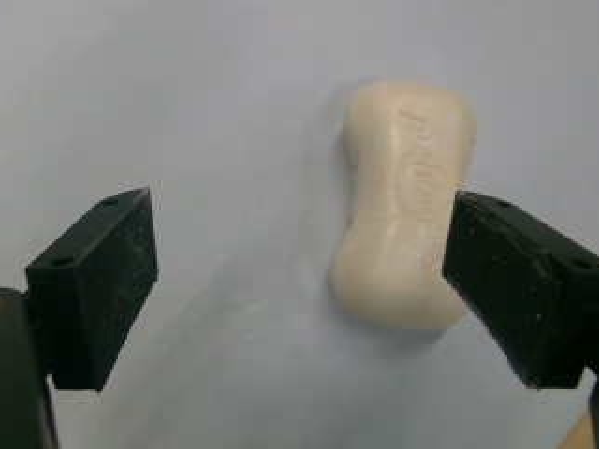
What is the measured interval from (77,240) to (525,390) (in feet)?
0.562

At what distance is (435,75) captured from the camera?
7.53 inches

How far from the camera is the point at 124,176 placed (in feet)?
0.537

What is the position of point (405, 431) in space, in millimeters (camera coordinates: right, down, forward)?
(40, 79, 156)

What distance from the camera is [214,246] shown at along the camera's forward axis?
0.533ft

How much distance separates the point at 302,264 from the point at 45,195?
0.354ft

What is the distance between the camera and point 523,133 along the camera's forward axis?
7.49 inches

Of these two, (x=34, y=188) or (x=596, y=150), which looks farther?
(x=596, y=150)

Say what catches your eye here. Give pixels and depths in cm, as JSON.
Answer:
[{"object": "soap bar", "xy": [401, 244], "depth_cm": 14.0}]

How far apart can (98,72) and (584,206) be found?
0.729ft

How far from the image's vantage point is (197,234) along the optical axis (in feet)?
0.533

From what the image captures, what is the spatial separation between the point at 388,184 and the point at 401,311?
0.044 m

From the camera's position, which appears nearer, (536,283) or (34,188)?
(536,283)

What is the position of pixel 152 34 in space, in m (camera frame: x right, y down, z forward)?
(-0.066, -0.086, 0.178)

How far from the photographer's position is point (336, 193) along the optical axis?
0.173 meters

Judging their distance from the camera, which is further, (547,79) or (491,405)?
(547,79)

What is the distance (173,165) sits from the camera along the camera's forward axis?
6.59 inches

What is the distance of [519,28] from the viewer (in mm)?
202
